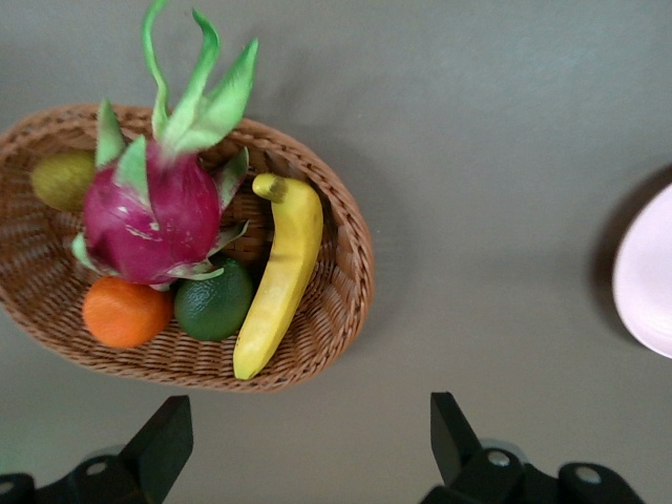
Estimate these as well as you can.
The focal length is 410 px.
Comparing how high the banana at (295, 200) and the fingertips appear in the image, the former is higher.
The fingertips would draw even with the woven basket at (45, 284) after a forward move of 21.8 cm.
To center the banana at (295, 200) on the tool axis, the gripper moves 2.0 cm to the left and 8.3 cm up.
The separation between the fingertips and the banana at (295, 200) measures 17.8 cm.
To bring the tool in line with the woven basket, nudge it left.
